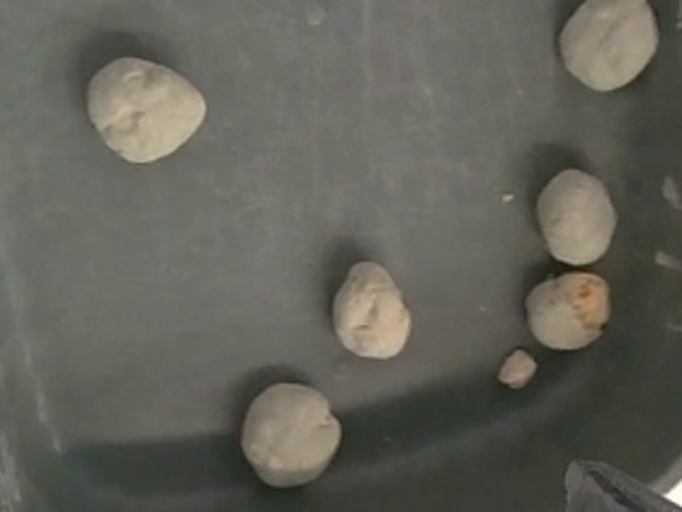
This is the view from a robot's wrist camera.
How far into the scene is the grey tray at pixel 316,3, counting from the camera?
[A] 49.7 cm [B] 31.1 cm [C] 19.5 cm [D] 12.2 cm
B
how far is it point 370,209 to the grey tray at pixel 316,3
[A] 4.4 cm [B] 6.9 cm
B
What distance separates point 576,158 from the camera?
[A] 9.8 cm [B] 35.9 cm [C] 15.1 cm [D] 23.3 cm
B
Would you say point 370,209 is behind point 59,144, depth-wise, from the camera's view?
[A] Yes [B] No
A
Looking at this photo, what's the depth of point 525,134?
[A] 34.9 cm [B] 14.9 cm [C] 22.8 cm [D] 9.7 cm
A
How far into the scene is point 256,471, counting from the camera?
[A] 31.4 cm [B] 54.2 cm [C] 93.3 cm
A
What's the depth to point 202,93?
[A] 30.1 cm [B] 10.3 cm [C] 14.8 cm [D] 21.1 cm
A
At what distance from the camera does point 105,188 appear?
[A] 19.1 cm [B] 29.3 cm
B
